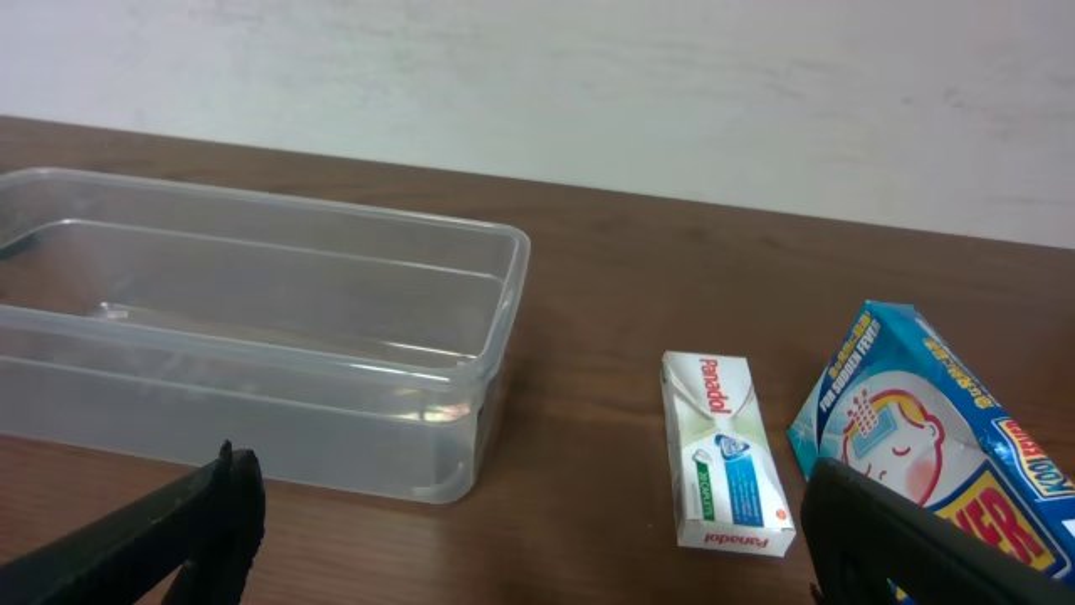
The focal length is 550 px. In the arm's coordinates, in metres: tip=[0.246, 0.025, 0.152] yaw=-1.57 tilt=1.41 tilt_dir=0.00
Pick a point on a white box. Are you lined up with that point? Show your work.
White box: pixel (733, 513)
Spot straight below the gripper: below the picture
Offset right in the picture ≈ 0.098 m
Offset up in the picture ≈ 0.098 m
Picture right, in the arm's axes = (cos(yaw), sin(yaw)) = (cos(-1.57), sin(-1.57)) = (0.001, -1.000)
Picture up, in the arm's axes = (-sin(yaw), cos(yaw)) = (1.000, 0.001)
Move = offset right × picture right + offset up × picture up = 0.098 × (0.001, -1.000) + 0.098 × (1.000, 0.001) = (0.098, -0.098) m
New position = tip + move = (0.246, 0.025) + (0.098, -0.098) = (0.344, -0.073) m
Distance to move = √(0.098² + (-0.098)²) = 0.139 m
Lined up (within 0.02 m)? 0.139 ≥ 0.02, so no
